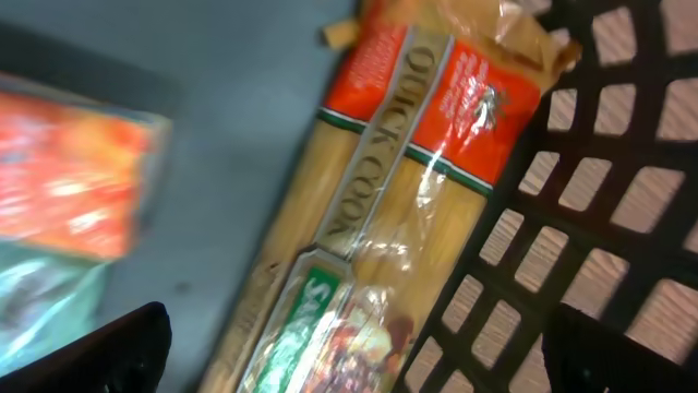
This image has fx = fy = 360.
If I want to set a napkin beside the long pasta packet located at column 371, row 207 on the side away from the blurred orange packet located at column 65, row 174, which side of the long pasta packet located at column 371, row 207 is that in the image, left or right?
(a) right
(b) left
a
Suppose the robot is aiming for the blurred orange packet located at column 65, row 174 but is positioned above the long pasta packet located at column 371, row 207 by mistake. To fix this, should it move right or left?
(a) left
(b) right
a
